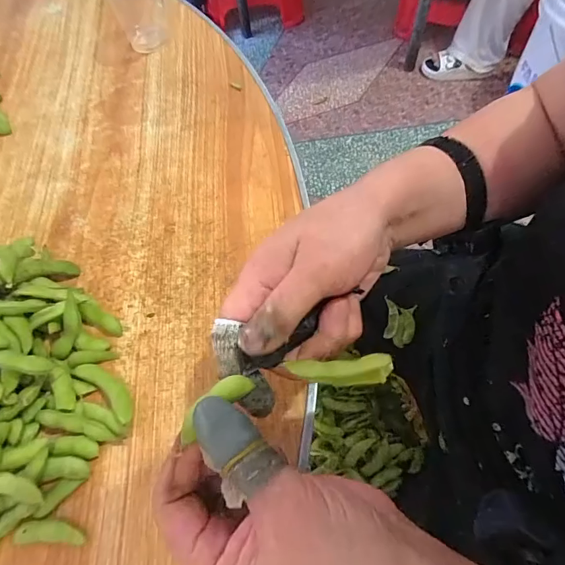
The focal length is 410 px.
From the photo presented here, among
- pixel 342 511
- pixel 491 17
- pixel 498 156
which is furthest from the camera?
pixel 491 17

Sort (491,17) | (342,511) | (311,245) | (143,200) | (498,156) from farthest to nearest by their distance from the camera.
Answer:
(491,17) > (143,200) > (498,156) > (311,245) > (342,511)

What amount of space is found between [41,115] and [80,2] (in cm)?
18.9

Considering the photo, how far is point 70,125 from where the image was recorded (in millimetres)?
389

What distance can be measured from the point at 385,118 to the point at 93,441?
1339 mm

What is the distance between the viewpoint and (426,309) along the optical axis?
47.0 cm

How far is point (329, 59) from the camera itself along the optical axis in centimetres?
146.3

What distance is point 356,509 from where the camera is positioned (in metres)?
0.170

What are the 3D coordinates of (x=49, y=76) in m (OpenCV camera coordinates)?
(-0.250, -0.221, 0.418)

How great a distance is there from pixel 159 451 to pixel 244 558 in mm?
109

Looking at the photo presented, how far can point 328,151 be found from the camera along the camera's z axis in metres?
1.281

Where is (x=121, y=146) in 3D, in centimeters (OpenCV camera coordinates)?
(-15.3, -12.9, 37.3)

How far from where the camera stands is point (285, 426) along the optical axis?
258 millimetres

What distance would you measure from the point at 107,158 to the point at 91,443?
24.8 centimetres

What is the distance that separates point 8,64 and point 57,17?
0.286ft

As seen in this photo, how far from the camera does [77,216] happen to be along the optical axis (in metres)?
0.341

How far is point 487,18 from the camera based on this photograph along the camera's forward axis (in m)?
1.208

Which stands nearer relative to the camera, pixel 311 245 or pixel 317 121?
pixel 311 245

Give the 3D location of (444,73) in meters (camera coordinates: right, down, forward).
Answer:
(0.532, -0.691, 1.347)

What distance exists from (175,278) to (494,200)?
23.9cm

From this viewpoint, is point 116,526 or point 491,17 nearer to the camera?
point 116,526

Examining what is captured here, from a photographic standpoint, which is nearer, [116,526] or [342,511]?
[342,511]

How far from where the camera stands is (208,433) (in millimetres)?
177
